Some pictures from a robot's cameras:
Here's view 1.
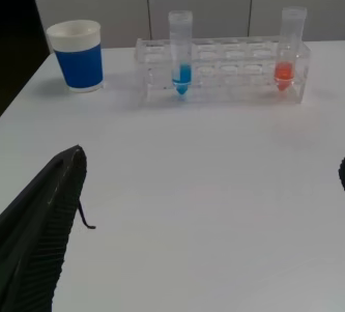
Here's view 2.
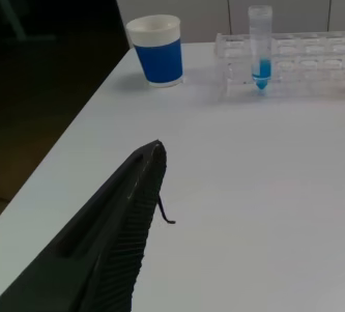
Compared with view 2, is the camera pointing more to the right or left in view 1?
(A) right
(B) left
(A)

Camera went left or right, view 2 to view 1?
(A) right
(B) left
(A)

